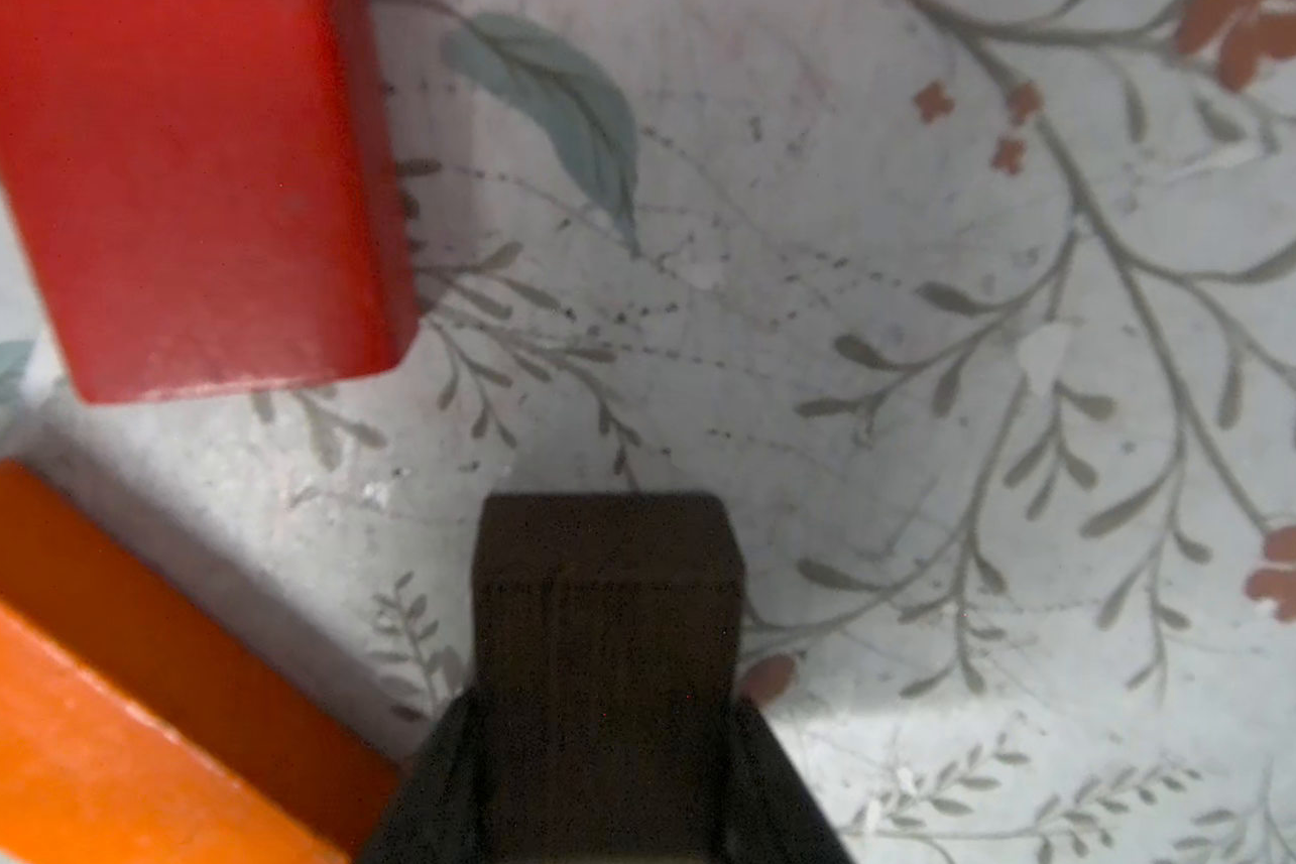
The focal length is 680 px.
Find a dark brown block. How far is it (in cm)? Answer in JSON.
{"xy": [608, 579], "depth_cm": 7.0}
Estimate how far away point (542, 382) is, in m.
0.079
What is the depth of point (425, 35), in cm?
6.6
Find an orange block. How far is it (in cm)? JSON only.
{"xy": [9, 667], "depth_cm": 6.9}
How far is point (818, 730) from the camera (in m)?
0.102
